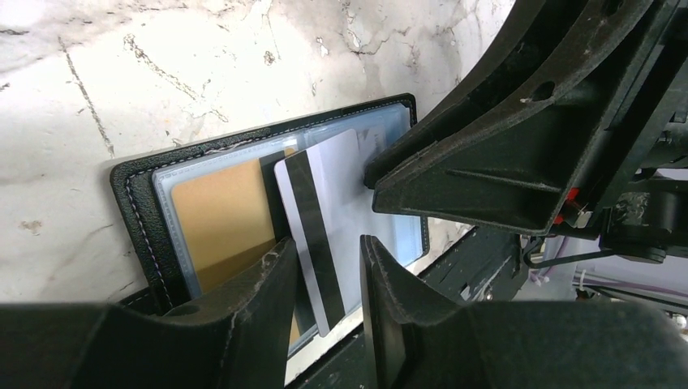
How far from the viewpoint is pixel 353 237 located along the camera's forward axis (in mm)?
180

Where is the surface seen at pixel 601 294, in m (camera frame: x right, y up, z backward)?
(0.545, -0.206, -0.745)

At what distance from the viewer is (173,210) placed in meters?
0.117

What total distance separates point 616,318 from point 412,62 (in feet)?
0.657

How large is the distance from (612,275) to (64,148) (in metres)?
0.839

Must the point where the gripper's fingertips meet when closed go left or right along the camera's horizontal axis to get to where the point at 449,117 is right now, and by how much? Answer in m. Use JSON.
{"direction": "right", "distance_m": 0.055}

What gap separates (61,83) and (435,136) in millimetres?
140

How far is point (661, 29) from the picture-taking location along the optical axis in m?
0.115

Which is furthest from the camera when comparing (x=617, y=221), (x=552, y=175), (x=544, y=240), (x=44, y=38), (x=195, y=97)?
(x=544, y=240)

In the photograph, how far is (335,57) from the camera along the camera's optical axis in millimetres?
164

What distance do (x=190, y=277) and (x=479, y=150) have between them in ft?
0.405

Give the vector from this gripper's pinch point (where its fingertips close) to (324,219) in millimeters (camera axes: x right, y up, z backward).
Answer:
(-3, 9, -15)

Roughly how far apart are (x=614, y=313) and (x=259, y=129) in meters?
0.127

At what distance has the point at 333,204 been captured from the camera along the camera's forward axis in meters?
0.167

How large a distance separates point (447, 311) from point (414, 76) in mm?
173

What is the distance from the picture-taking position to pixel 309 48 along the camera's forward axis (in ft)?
0.498

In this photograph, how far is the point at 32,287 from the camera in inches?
3.68

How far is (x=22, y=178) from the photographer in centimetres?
8.9

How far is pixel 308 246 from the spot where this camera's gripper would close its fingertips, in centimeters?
1.4

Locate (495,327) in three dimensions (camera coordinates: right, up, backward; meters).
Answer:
(0.014, -0.012, -0.033)

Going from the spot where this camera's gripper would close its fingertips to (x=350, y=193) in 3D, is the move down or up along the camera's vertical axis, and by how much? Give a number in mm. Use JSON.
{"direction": "up", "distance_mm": 21}

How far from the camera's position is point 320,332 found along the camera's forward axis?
0.171 metres

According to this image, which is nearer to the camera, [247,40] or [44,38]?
[44,38]

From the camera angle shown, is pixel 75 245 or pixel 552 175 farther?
pixel 552 175

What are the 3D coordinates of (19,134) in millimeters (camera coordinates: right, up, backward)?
(-83, 16, -88)

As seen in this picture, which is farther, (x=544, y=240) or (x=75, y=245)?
(x=544, y=240)

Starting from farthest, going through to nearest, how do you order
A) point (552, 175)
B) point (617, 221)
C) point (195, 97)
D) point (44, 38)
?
point (617, 221), point (552, 175), point (195, 97), point (44, 38)
